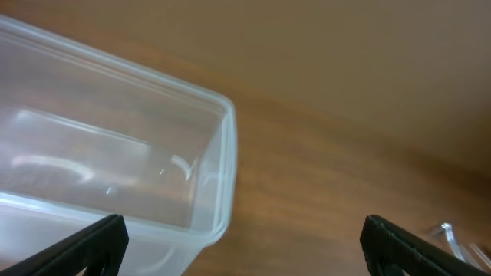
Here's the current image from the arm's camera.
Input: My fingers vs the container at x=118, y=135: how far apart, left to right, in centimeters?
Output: 16.4 cm left
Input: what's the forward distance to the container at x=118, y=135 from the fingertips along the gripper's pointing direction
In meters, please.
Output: 0.216 m
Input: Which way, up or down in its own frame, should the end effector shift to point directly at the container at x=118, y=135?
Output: down
